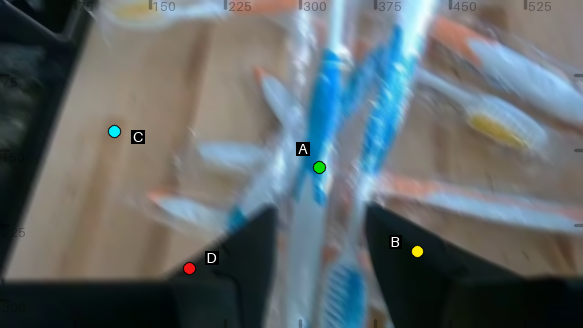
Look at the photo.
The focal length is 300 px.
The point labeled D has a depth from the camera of six centimetres.
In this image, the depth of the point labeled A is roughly eleven centimetres.
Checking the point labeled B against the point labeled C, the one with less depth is the point labeled B.
